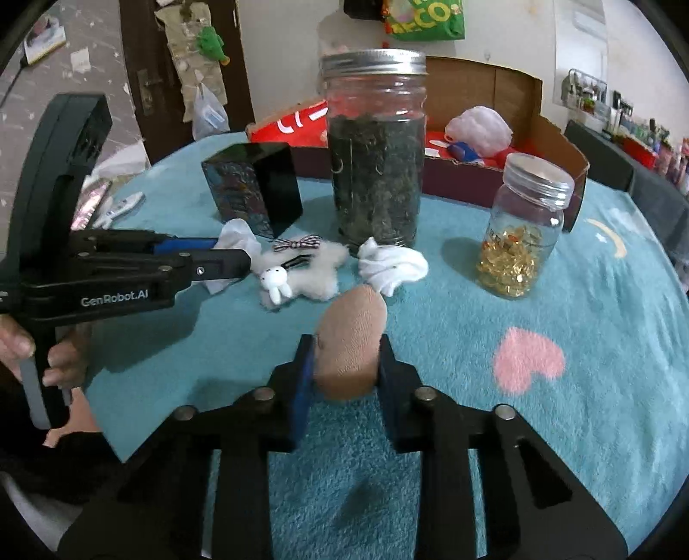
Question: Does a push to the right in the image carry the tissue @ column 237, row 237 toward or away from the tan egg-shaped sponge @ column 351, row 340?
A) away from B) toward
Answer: B) toward

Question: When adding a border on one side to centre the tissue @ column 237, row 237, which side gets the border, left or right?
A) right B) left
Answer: B) left

